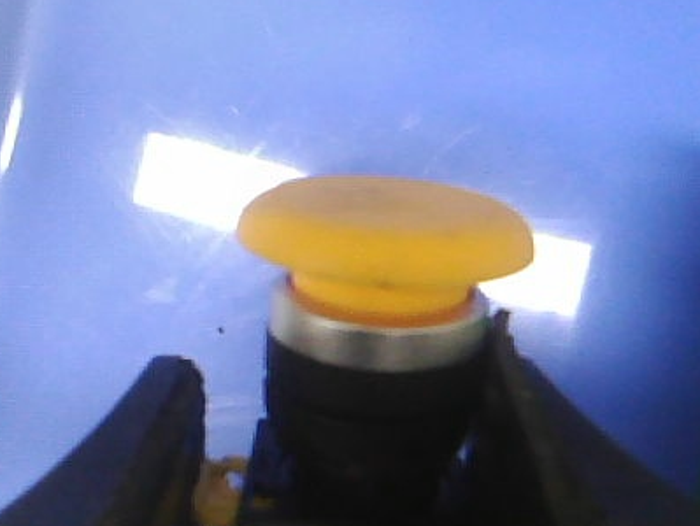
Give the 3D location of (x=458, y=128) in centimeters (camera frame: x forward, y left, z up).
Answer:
(20.4, -2.6, 3.2)

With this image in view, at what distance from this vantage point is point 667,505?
84mm

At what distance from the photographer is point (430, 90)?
204mm

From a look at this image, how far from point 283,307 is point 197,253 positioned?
0.320 feet

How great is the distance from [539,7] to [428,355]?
0.396 ft

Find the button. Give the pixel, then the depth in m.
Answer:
[381,337], 0.109 m

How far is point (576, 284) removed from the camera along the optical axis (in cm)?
20.5

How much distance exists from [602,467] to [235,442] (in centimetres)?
13.5

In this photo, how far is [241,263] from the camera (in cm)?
20.9

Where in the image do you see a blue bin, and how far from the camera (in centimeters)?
(355, 13), 20.3 centimeters

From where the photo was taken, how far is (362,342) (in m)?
0.11

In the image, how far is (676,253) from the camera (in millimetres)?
203

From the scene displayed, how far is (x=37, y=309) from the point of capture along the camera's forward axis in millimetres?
210

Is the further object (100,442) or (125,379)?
(125,379)

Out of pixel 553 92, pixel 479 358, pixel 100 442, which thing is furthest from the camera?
pixel 553 92

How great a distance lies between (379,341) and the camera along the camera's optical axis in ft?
0.36

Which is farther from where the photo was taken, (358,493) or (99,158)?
(99,158)

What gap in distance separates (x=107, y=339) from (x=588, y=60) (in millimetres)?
133

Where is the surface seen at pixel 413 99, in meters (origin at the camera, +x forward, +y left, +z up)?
(0.204, -0.015, 0.039)
